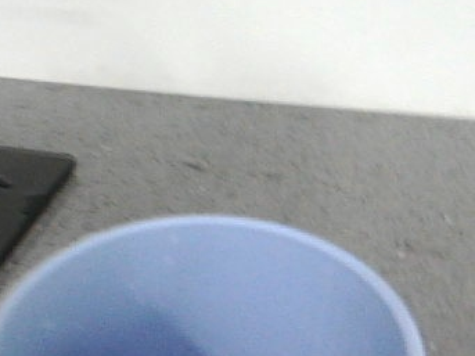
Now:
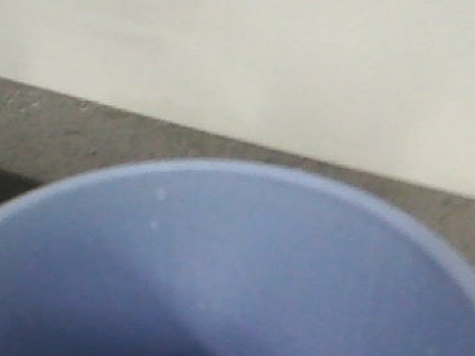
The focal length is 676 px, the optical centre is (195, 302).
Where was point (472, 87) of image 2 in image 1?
[365, 12]
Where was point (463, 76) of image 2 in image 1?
[355, 4]
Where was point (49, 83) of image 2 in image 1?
out of view
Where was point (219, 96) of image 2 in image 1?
[148, 56]
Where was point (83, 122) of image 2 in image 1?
[28, 98]
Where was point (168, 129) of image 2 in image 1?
[106, 93]
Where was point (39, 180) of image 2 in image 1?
out of view
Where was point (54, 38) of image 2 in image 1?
out of view
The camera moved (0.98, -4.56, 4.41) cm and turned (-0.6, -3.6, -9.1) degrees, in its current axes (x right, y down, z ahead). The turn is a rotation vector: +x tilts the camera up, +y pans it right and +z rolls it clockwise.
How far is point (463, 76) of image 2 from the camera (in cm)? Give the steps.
In image 1: (355, 4)
Lens distortion: small
Without the rotation = (355, 4) rotated by (0.6, 3.6, 9.1) degrees = (448, 23)
Parallax in y = 23 − 76 = -53 px
Pixels from centre = 23 − 302 = -279 px
Depth = (focal length × move down − pixels from centre × move ahead) / parallax = (676 × (-4.56) − (-279) × 4.41) / (-53) = (-3082.56 − (-1230.39)) / (-53) = -1852.17 / (-53) = 34.9 cm
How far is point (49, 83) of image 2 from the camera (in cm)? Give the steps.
In image 1: out of view, so can't triangulate
Depth by eye ≈ 46.1 cm
